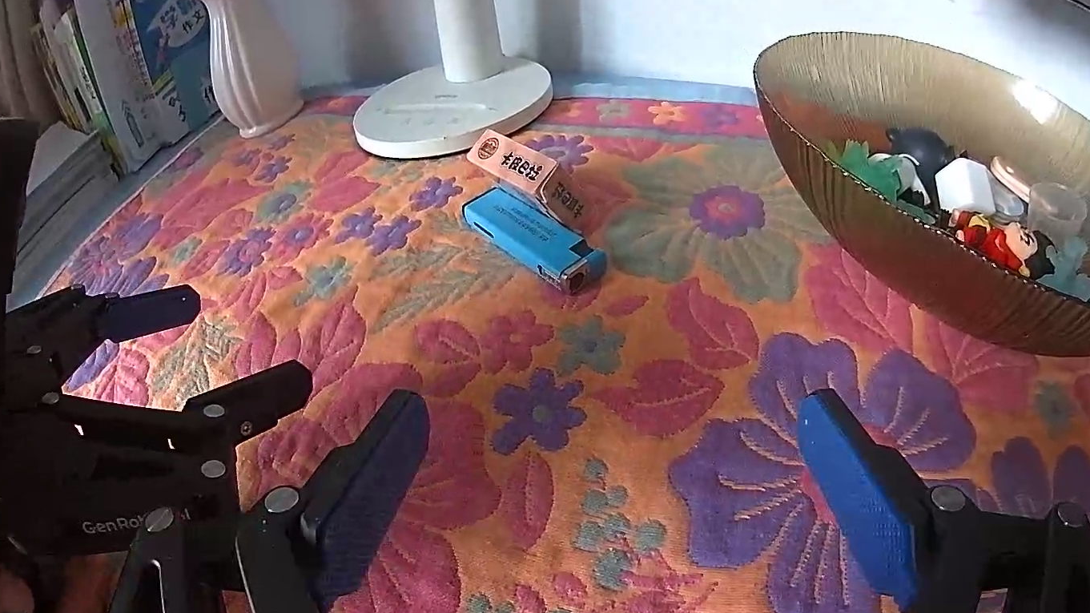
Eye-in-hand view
Measure the width of the small orange box seen at (521, 170) from the image. (Unit: inches) Leave out the unit.
0.9
From the blue box seen at (557, 252), how far is the pink vase seen at (254, 58)? (Unit: inches) Leave out the unit.
14.4
